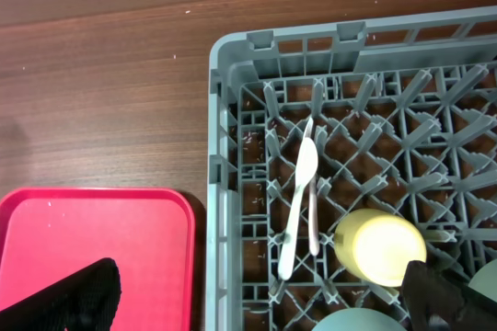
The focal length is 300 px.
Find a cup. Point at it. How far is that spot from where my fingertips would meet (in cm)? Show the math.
Where the fingertips would meet: pixel (260, 274), depth ≈ 9.5 cm
Cup: pixel (379, 243), depth ≈ 24.0 cm
Forward = object depth - fingertip depth = 24.0 - 9.5 = 14.5 cm
Right of the fingertips ≈ 9.6 cm
Down from the fingertips ≈ 2.9 cm
Straight-line distance = sqrt(forward^2 + right^2 + down^2) = sqrt(14.5^2 + 9.6^2 + 2.9^2) = 17.6 cm
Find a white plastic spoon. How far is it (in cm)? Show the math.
Location: (306, 169)
Edges: (285, 280), (311, 140)
Size in the image = sqrt((311 - 285)^2 + (280 - 140)^2) = 142 px
Actual size ≈ 15.4 cm
Depth = focal length * actual size / size in the image = 300 * 15.4 / 142 = 32.5 cm
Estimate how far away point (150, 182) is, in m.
0.406
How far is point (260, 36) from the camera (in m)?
0.323
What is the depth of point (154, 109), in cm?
42.9
